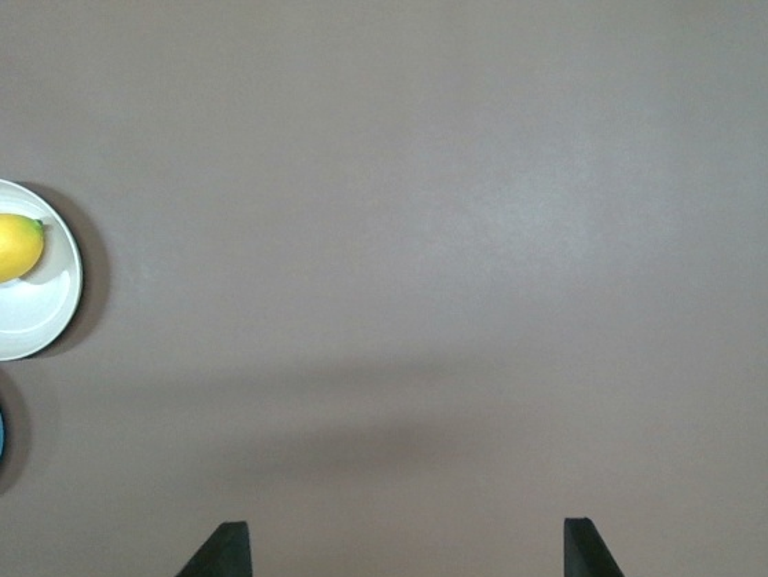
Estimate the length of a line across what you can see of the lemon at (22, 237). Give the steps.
True size ≈ 6.2 cm
Edges: (22, 216), (22, 276)
Apparent size = 276 - 216 = 60 px
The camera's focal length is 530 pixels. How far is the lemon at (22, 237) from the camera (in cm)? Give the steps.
Depth = focal length × true size / apparent size = 530 × 6.2 / 60 = 54.8 cm
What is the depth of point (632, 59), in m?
0.558
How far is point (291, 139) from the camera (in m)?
0.575
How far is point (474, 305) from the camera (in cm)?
58.7
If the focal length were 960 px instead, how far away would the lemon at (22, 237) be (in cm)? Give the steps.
Depth = focal length × true size / apparent size = 960 × 6.2 / 60 = 99.2 cm
